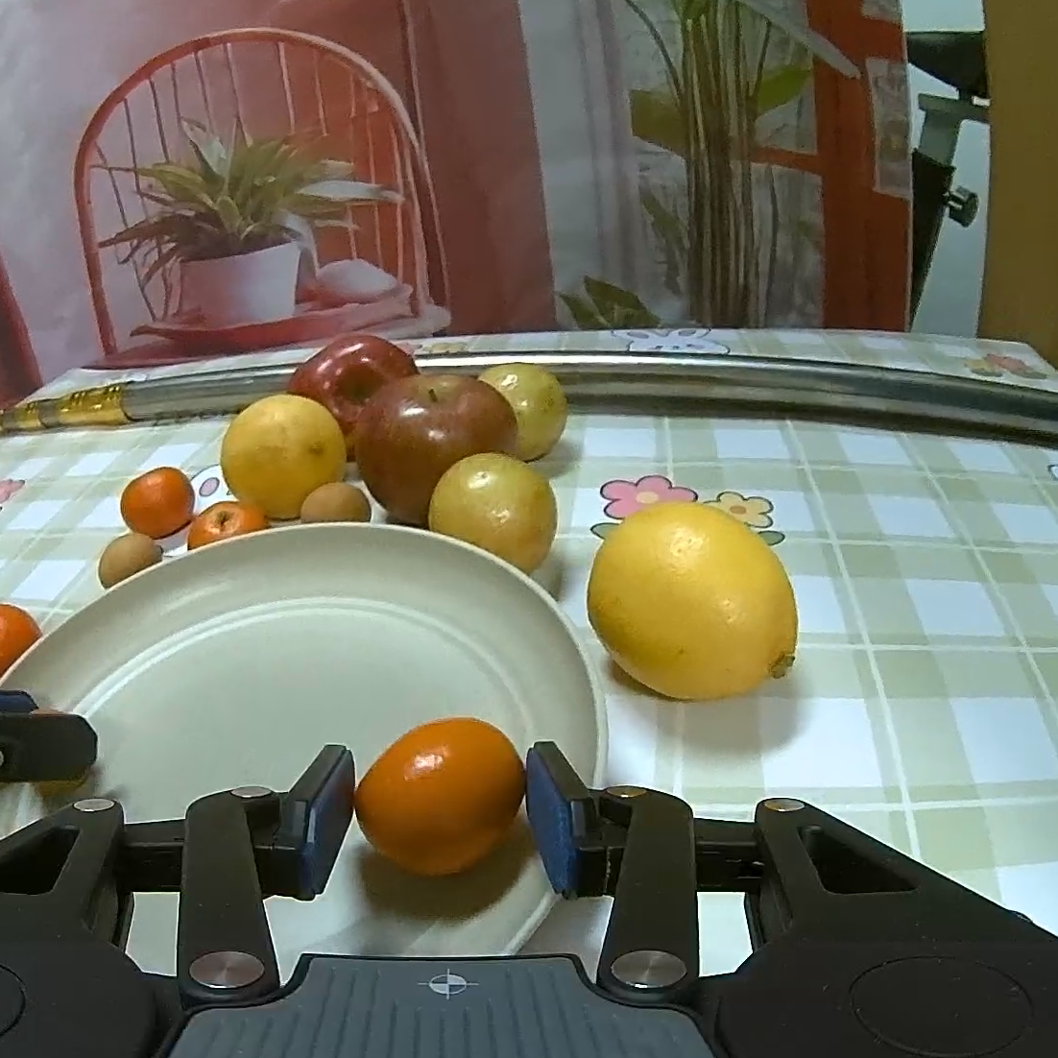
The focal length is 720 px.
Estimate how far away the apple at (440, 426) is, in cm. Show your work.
Physical span ~ 6.5 cm
Endpoints: (366, 485), (490, 387)
Span in pixels = sqrt((490 - 366)**2 + (485 - 387)**2) = 158 px
Depth = focal length * physical span / span in pixels = 720 * 6.5 / 158 = 29.6 cm
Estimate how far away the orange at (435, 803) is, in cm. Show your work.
Physical span ~ 3.2 cm
Endpoints: (384, 855), (503, 735)
Span in pixels = sqrt((503 - 384)**2 + (855 - 735)**2) = 169 px
Depth = focal length * physical span / span in pixels = 720 * 3.2 / 169 = 13.6 cm
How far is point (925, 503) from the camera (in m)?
0.267
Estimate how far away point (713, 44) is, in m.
0.500
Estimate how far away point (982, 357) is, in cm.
40.4
